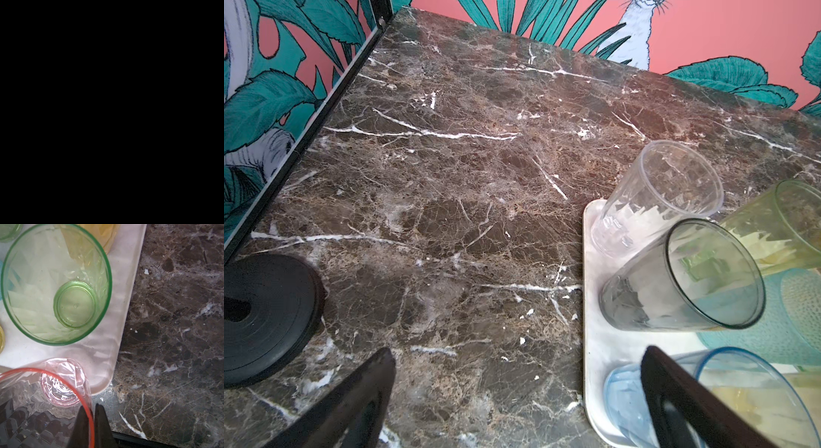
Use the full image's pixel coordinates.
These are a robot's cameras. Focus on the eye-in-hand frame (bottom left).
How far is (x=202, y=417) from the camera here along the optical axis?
213mm

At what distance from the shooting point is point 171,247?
193 millimetres

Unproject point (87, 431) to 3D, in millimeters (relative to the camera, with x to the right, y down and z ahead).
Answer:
(-14, 49, 66)

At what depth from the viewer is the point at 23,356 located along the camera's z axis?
17.1 centimetres

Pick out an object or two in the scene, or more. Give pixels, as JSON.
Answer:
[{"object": "pink glass", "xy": [32, 408]}]

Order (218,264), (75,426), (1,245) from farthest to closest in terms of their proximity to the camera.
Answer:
1. (218,264)
2. (1,245)
3. (75,426)

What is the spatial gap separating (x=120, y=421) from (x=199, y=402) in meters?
0.120

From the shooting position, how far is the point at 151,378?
20.0 centimetres

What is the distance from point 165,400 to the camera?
205 mm

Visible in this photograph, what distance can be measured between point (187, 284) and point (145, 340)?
0.092 metres

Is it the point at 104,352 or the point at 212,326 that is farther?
the point at 212,326

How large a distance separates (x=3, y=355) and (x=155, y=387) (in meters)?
0.237

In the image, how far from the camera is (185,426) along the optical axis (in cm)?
21.1

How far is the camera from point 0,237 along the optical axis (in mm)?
149

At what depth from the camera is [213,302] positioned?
0.204 meters

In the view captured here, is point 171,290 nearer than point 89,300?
No

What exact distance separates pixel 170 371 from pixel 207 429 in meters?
0.102

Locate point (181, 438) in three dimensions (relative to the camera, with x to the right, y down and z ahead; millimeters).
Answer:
(105, 146, 211)
